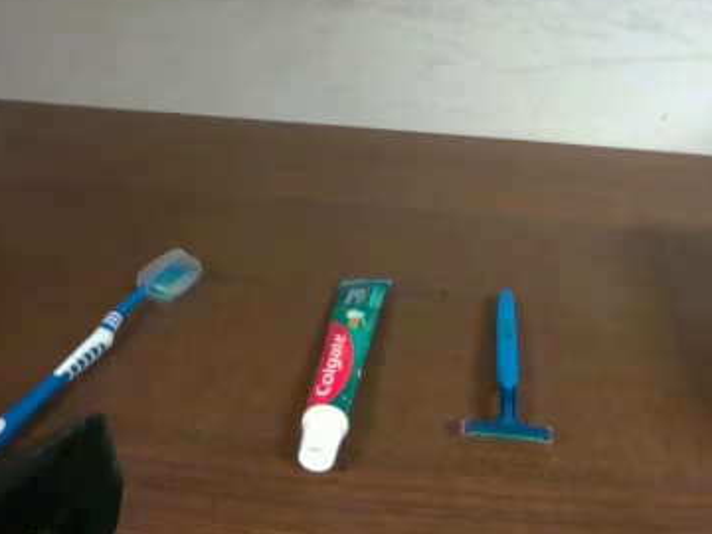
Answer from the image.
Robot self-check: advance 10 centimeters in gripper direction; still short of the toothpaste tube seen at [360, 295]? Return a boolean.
True

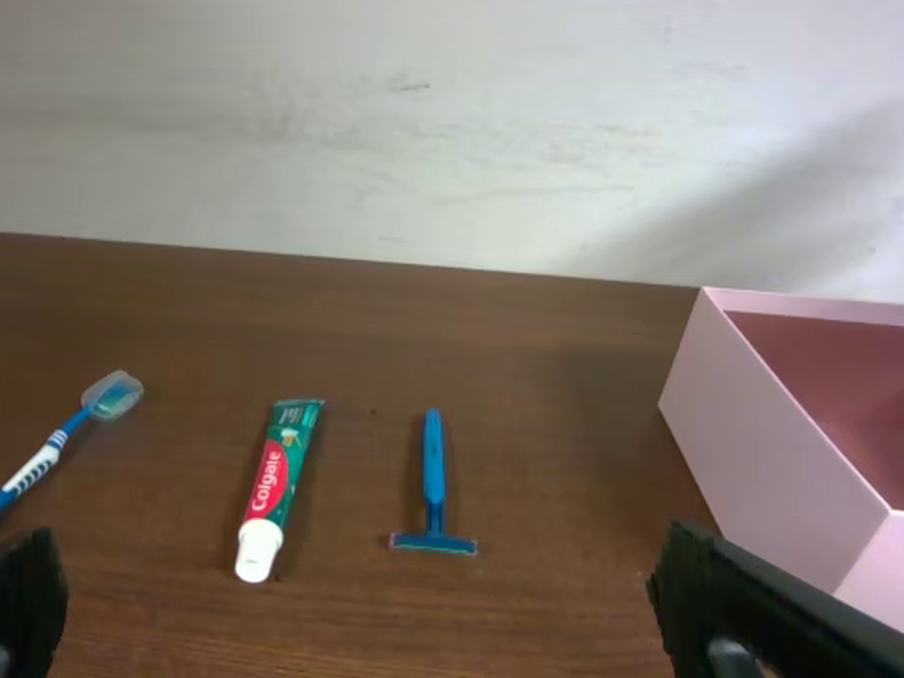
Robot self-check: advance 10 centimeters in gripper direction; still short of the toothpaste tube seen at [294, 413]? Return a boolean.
True

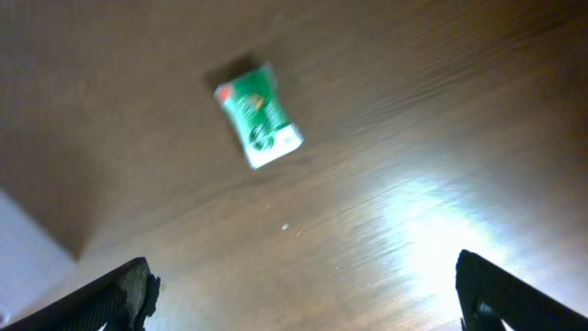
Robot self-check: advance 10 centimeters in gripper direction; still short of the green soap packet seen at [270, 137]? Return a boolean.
True

